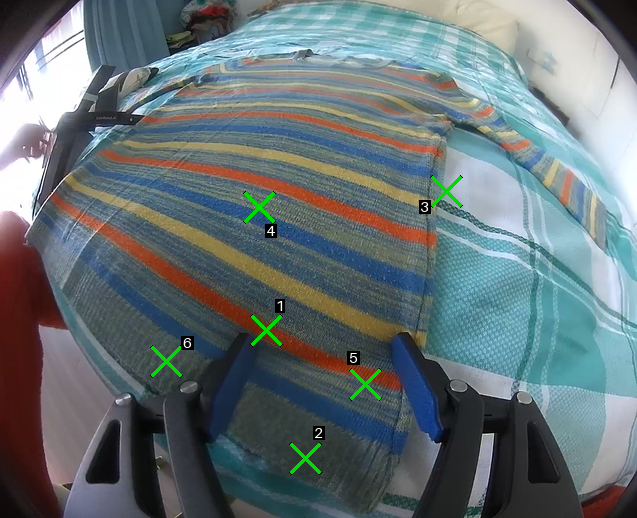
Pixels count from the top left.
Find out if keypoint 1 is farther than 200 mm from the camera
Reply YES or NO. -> NO.
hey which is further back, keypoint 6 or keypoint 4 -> Keypoint 4.
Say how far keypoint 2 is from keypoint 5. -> About 39 mm.
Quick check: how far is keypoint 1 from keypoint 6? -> About 50 mm.
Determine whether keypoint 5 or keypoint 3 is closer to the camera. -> Keypoint 5.
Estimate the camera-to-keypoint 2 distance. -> About 76 mm.
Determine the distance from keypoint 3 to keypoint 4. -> About 119 mm.
